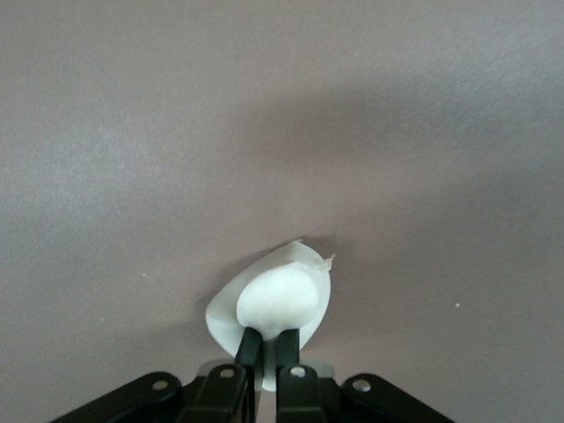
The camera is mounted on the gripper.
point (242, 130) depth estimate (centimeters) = 16.7
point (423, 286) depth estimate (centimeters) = 18.0
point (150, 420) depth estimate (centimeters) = 10.4
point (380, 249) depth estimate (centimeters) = 17.7
